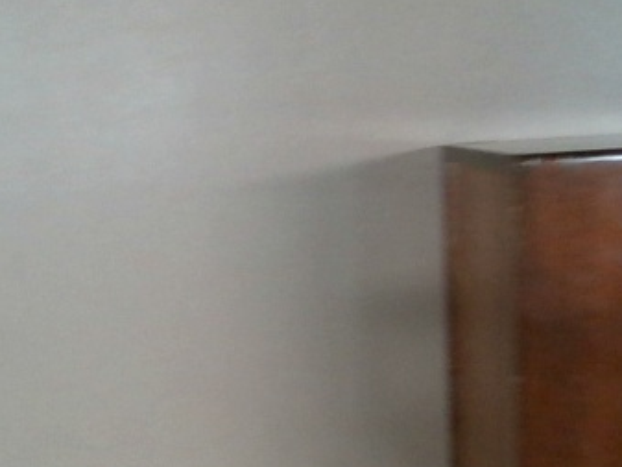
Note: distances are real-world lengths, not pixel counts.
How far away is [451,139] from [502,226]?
0.626 ft

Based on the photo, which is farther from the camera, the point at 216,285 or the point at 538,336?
the point at 216,285

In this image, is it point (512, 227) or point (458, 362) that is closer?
point (512, 227)

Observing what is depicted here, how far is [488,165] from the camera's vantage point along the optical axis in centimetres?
40.7

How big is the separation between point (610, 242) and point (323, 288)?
26.4cm

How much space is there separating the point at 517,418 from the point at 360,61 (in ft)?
0.983

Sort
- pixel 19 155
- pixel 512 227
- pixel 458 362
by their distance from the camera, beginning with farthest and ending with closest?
1. pixel 19 155
2. pixel 458 362
3. pixel 512 227

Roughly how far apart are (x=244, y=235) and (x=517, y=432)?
0.910ft

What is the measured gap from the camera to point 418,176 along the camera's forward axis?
564 mm

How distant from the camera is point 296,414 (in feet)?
1.942

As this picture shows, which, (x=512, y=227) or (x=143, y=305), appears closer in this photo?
(x=512, y=227)

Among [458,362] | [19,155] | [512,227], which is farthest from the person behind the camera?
[19,155]

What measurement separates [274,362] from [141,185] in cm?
17.9

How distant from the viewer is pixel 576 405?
367 millimetres

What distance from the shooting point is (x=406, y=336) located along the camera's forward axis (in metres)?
0.582

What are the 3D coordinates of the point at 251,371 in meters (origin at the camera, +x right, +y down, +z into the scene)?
(-0.049, 0.115, 0.588)

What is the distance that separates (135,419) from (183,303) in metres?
0.110

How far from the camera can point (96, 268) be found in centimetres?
57.8

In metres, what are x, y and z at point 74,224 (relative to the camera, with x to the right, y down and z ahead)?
(-0.190, -0.007, 0.573)

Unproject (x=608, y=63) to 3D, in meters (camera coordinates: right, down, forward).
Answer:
(0.226, -0.129, 0.550)

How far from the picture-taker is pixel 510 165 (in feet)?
1.178

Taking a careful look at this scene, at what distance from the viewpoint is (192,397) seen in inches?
23.29

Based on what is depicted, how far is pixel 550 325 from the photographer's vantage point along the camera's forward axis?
36.2 cm
